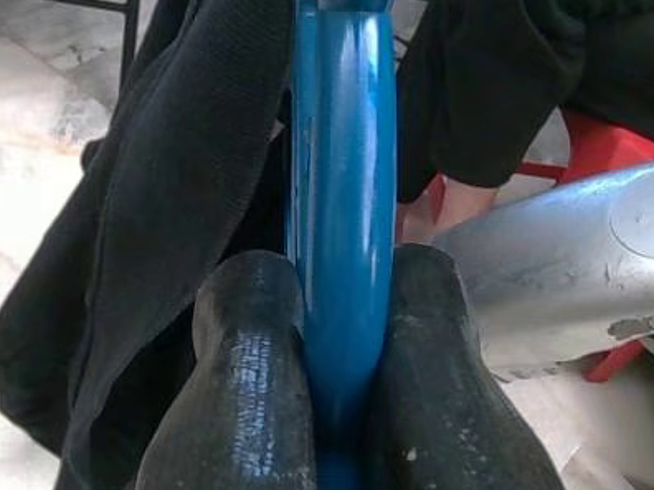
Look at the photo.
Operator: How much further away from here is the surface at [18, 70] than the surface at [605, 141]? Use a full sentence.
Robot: Along the optical axis, the surface at [18, 70] is offset behind the surface at [605, 141] by 277 mm.
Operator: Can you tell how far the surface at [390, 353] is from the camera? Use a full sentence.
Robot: The depth at the surface at [390, 353] is 72 mm.
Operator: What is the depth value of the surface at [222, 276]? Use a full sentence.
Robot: From the viewpoint of this photo, the surface at [222, 276] is 87 mm away.
